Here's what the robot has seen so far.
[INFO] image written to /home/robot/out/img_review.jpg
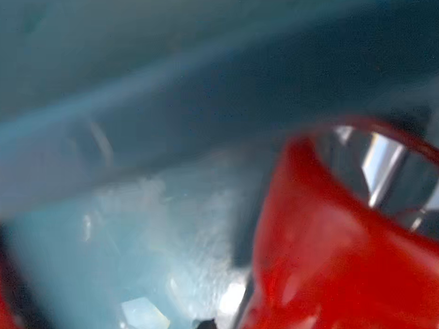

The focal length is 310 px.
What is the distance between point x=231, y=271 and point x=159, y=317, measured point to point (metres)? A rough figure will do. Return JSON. {"result_m": 0.04}
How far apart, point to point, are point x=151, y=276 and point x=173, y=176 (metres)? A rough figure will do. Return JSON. {"result_m": 0.04}
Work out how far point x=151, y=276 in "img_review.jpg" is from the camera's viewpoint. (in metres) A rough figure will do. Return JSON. {"result_m": 0.12}
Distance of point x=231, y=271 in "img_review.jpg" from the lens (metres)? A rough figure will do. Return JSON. {"result_m": 0.11}
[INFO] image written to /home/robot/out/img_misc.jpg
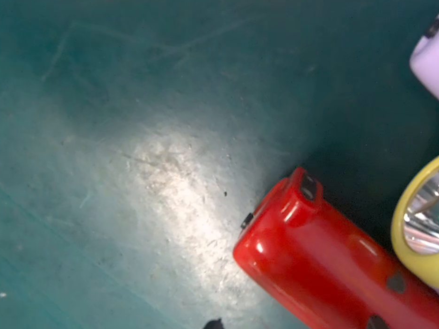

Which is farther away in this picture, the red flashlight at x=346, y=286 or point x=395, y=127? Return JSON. {"result": "point x=395, y=127"}
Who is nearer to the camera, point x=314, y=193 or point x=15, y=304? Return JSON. {"result": "point x=314, y=193"}
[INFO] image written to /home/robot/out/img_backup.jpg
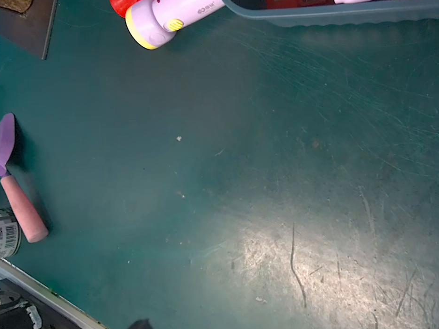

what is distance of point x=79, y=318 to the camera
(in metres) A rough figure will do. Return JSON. {"result_m": 0.49}
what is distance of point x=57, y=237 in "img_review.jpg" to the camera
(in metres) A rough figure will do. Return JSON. {"result_m": 0.13}
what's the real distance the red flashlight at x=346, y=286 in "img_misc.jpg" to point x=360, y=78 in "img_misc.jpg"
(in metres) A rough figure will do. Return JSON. {"result_m": 0.07}
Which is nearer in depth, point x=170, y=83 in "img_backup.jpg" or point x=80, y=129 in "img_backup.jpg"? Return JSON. {"result": "point x=170, y=83 in \"img_backup.jpg\""}
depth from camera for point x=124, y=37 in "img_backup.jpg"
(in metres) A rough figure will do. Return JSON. {"result_m": 0.43}
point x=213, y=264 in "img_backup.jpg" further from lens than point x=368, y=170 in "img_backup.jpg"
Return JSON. {"result": true}
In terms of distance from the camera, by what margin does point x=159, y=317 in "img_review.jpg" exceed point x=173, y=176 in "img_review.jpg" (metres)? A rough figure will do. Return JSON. {"result_m": 0.02}
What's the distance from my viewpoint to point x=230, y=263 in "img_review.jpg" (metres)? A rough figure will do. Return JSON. {"result_m": 0.11}
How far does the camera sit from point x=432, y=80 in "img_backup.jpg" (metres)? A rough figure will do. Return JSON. {"result_m": 0.23}
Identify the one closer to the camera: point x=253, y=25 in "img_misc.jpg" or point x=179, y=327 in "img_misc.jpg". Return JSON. {"result": "point x=253, y=25 in \"img_misc.jpg\""}
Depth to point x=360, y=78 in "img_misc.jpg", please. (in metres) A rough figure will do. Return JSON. {"result_m": 0.11}
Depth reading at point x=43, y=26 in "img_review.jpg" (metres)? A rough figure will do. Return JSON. {"result_m": 0.10}
